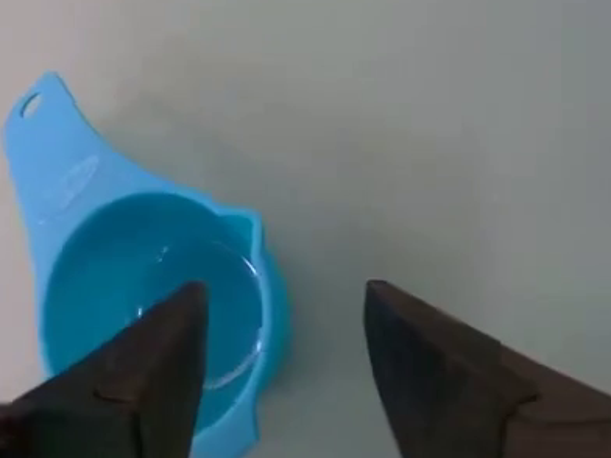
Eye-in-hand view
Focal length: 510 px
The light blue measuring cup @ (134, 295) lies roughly 0.072 m from the fingertips.
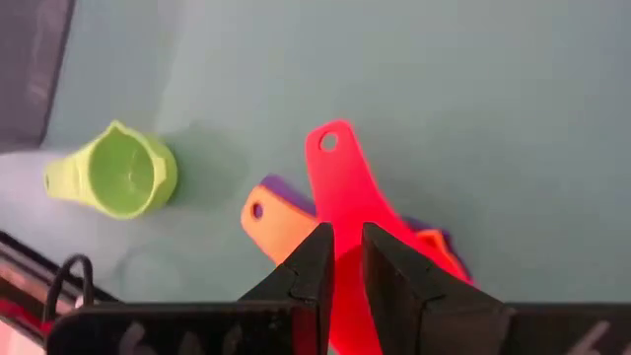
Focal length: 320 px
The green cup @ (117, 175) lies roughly 0.221 m from the fingertips.
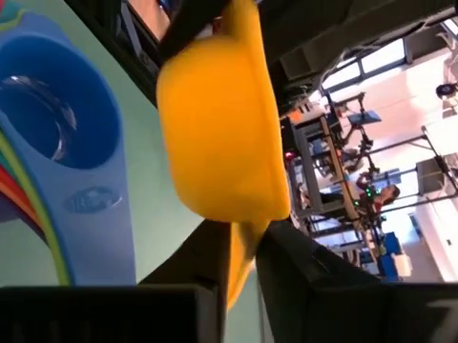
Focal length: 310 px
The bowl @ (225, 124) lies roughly 0.050 m from the fingertips.
